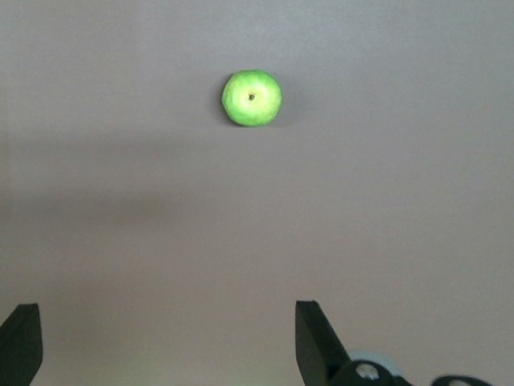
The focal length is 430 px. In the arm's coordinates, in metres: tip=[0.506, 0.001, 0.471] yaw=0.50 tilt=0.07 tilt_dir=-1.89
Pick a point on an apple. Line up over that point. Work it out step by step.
Apple: pixel (253, 92)
Going straight down, the gripper lands at: (203, 139)
Error right in the image ≈ 0.066 m
Error up in the image ≈ 0.069 m
Image right, in the arm's axes = (cos(yaw), sin(yaw)) = (cos(0.50), sin(0.50)) = (0.878, 0.479)
Image up, in the arm's axes = (-sin(yaw), cos(yaw)) = (-0.479, 0.878)
Move = error right × image right + error up × image up = 0.066 × (0.878, 0.479) + 0.069 × (-0.479, 0.878) = (0.025, 0.092) m
New position = tip + move = (0.506, 0.001) + (0.025, 0.092) = (0.531, 0.093) m
Distance to move = √(0.025² + 0.092²) = 0.095 m
Lined up before moving (within 0.02 m)? 0.095 ≥ 0.02, so no
